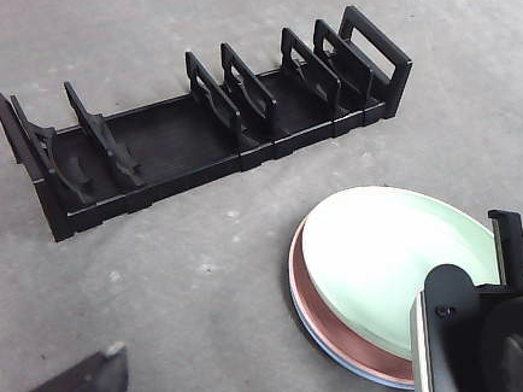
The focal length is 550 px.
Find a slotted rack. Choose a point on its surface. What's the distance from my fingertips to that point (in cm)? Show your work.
Where the fingertips would meet: pixel (322, 356), depth ≈ 12.3 cm
Slotted rack: pixel (199, 129), depth ≈ 59.3 cm
Ahead = object depth - fingertip depth = 59.3 - 12.3 = 47.0 cm
Right of the fingertips ≈ -12.9 cm
Down from the fingertips ≈ -13.3 cm
Straight-line distance = √(ahead² + right² + down²) = √(47.0² + (-12.9)² + (-13.3)²) = 50.5 cm
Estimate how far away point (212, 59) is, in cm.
68.1
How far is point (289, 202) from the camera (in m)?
0.559
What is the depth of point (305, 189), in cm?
57.2
